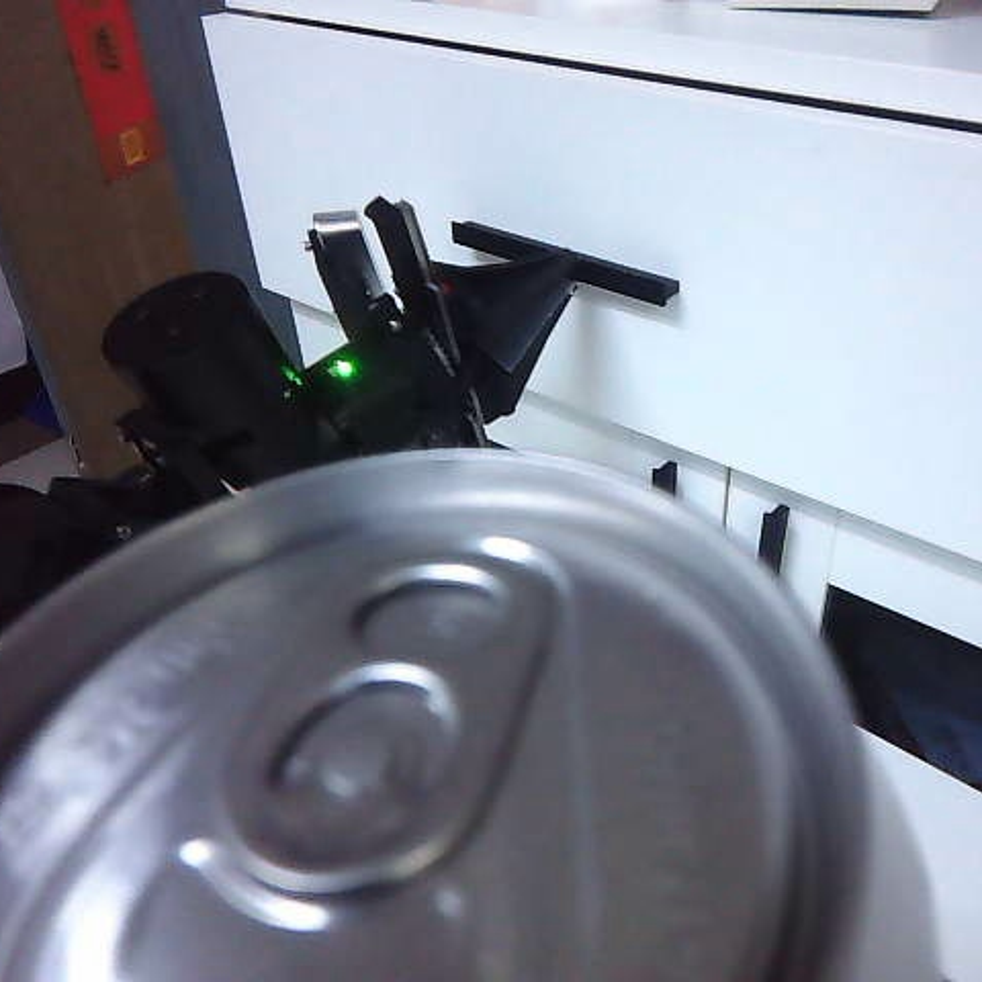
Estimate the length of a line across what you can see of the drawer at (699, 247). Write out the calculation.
Physical size ≈ 20.5 cm
Edge pixels: (665, 443), (727, 94)
Size in the image = sqrt((727 - 665)^2 + (443 - 94)^2) = 354 px
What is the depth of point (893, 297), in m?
0.440
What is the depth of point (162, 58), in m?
1.251
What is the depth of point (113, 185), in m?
1.750
